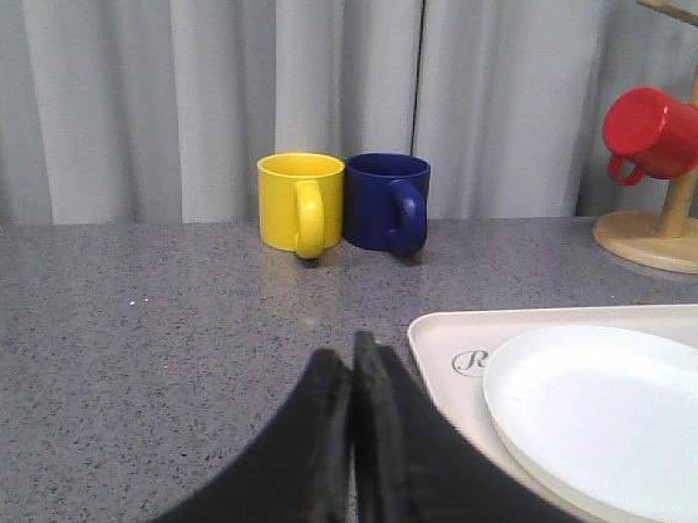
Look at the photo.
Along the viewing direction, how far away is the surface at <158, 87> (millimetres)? The depth is 652 millimetres.
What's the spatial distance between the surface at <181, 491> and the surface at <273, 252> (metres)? Straight line: 0.316 metres.
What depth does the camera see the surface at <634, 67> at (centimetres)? Estimated at 67.9 centimetres.
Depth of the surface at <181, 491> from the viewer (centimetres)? Its depth is about 33.4 centimetres.
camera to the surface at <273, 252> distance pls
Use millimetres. It's roughly 621 millimetres from the lens.
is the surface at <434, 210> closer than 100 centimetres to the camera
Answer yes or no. yes
